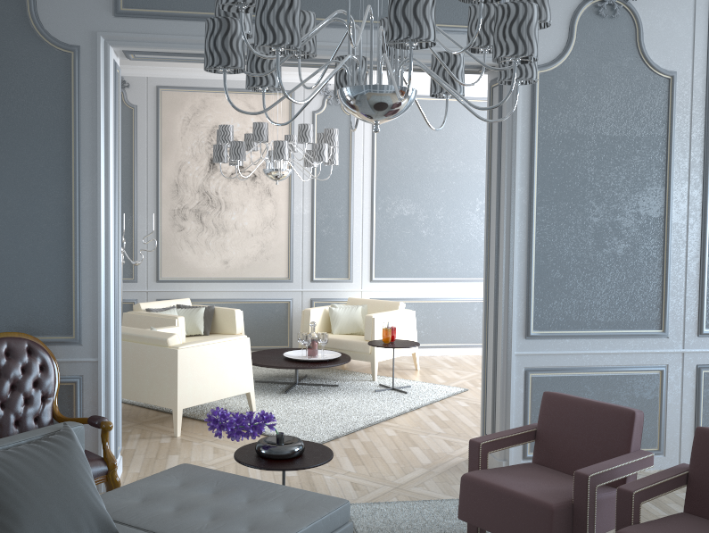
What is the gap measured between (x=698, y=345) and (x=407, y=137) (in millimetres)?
4010

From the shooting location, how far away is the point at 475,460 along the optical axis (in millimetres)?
3264

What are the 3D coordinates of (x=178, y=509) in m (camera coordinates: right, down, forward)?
(-0.61, 0.84, 2.74)

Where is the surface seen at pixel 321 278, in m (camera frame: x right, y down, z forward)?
(-0.32, 0.11, 7.72)

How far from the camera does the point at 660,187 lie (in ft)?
14.2

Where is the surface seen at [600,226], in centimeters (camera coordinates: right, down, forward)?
(132, -22, 428)

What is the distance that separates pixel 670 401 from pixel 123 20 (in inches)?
138

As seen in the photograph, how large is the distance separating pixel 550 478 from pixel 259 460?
3.83 ft

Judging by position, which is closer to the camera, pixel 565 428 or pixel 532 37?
pixel 532 37

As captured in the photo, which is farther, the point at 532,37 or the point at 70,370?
the point at 70,370

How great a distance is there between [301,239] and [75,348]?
397 centimetres

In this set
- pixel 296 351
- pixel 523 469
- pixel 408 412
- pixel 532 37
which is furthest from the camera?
pixel 296 351

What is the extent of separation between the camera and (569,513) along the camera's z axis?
2899 mm

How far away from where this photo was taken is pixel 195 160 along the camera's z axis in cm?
744

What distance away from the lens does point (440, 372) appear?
7.10 m

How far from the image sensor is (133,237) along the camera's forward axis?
738 centimetres

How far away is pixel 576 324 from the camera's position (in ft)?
14.1

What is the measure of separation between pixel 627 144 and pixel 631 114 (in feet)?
0.52

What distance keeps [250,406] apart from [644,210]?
2.88m

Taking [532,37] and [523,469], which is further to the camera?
[523,469]

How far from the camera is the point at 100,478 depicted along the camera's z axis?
3438 millimetres

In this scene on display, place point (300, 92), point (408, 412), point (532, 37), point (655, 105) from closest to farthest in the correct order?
point (532, 37), point (655, 105), point (408, 412), point (300, 92)

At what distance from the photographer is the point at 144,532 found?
2.51 metres
